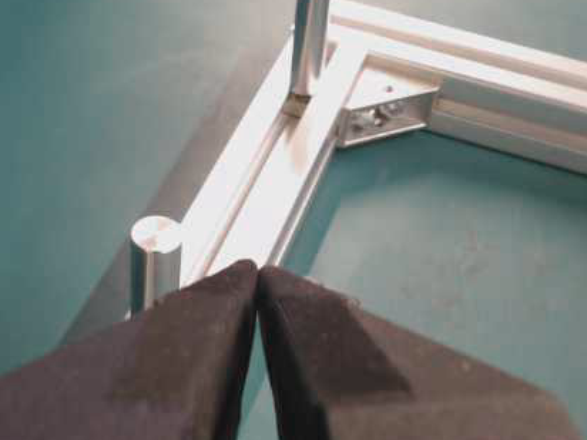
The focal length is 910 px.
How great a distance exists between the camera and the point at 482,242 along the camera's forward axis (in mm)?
328

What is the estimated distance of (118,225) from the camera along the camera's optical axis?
313mm

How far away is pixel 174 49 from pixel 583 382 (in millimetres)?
212

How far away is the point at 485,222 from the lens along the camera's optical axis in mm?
335

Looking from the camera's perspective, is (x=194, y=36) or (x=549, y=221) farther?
(x=194, y=36)

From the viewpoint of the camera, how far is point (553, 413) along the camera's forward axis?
0.254 feet

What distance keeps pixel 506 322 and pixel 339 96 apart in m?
0.100

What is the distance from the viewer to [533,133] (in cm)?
35.2

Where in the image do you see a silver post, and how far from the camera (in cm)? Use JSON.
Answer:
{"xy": [157, 261], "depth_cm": 20.4}

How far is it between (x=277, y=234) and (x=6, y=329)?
0.090m

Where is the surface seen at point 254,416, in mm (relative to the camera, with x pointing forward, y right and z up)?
(267, -12, -58)

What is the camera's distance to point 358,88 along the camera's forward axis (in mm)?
346

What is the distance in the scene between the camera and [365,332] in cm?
10.3

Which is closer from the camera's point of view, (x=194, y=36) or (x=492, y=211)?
(x=492, y=211)

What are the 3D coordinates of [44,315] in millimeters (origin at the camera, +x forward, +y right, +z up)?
(283, -79, -30)

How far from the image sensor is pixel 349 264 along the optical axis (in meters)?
0.314

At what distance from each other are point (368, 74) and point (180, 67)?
0.263 ft

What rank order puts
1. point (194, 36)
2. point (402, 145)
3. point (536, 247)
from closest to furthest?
point (536, 247) < point (402, 145) < point (194, 36)
